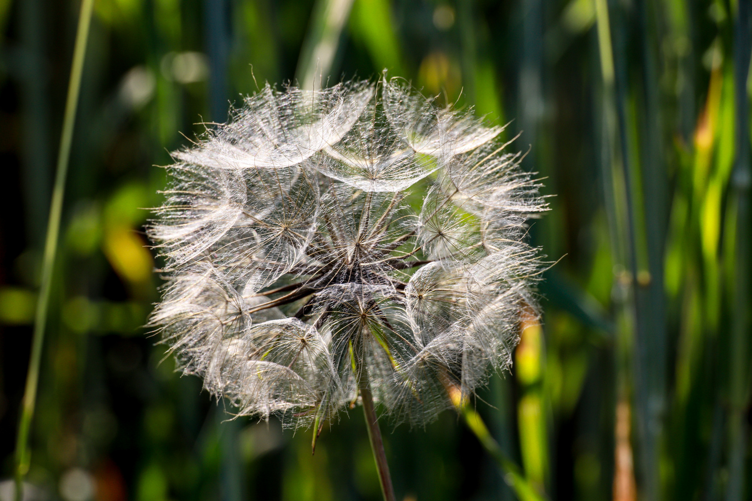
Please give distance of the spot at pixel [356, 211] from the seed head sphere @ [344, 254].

~1.2 centimetres

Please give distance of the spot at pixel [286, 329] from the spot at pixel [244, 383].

~1.4 centimetres

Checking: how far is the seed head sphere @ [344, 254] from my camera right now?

~16.5 centimetres

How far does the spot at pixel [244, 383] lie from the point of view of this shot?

~16.4 centimetres

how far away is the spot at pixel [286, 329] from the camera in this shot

~16.1 centimetres

